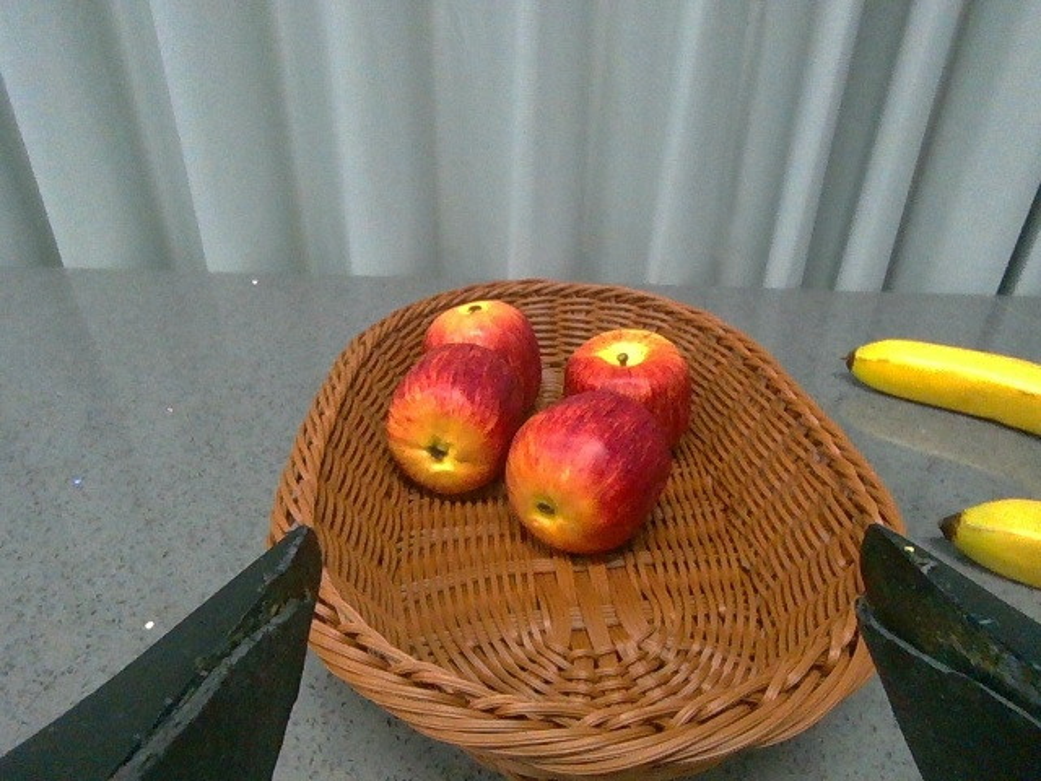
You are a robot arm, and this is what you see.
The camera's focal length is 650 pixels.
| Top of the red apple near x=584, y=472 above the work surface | 0.08 m |
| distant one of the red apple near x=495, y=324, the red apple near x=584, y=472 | the red apple near x=495, y=324 |
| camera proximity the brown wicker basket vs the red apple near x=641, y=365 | the brown wicker basket |
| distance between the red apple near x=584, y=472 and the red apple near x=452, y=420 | 0.07 m |
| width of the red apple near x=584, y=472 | 0.07 m |
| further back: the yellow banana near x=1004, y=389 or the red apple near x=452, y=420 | the yellow banana |
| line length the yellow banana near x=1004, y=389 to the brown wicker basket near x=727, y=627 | 0.29 m |
